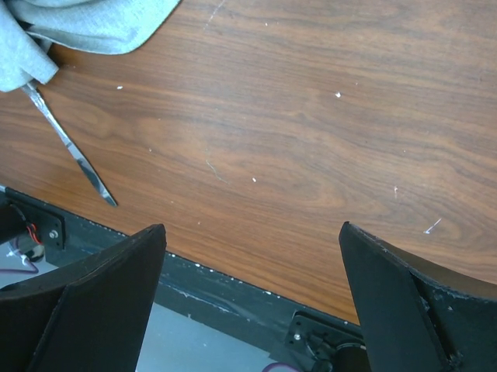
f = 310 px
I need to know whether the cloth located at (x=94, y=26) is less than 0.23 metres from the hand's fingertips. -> nope
